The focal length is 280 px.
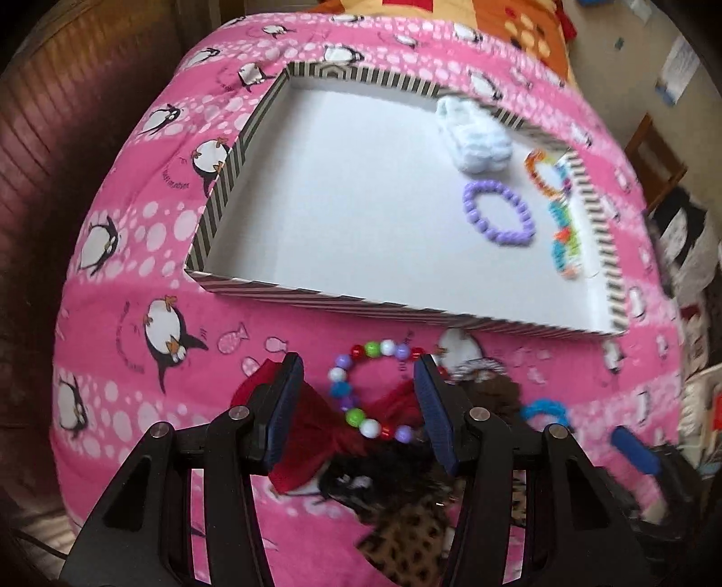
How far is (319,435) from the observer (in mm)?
125

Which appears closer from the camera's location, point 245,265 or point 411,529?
point 411,529

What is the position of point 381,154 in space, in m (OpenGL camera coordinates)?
(0.019, 0.114, -0.205)

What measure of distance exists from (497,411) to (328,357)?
0.104m

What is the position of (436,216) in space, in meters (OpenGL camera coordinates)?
(0.058, 0.058, -0.194)

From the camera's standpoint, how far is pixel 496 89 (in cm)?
27.0

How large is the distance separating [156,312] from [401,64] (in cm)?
36.7

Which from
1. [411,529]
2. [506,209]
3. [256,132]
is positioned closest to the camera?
[411,529]

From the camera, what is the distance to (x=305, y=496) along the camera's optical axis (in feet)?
0.427

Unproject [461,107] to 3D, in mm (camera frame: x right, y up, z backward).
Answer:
(95, 171, -197)

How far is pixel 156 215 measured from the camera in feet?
0.531

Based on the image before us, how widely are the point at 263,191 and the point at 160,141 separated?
0.131m

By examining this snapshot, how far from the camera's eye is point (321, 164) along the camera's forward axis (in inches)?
7.62

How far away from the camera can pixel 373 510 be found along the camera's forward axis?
0.348 feet

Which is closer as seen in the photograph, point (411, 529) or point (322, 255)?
point (411, 529)

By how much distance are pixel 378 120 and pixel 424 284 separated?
0.524 feet

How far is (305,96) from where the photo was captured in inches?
8.56

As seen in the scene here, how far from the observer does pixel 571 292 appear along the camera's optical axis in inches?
7.70

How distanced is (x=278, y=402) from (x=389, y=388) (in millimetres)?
87

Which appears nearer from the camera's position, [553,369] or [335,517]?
[335,517]

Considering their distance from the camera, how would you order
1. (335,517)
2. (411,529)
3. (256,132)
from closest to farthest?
(411,529), (335,517), (256,132)

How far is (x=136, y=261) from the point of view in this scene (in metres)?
0.151

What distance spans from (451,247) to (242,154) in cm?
16.0
